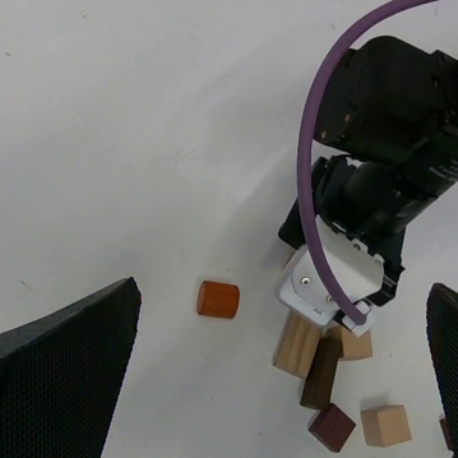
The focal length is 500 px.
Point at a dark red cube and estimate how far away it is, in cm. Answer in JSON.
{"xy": [331, 426], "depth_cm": 42.8}
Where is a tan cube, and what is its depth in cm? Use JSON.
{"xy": [384, 425], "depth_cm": 43.2}
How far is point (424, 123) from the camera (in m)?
0.278
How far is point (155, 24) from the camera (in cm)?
50.1
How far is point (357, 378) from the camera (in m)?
0.467
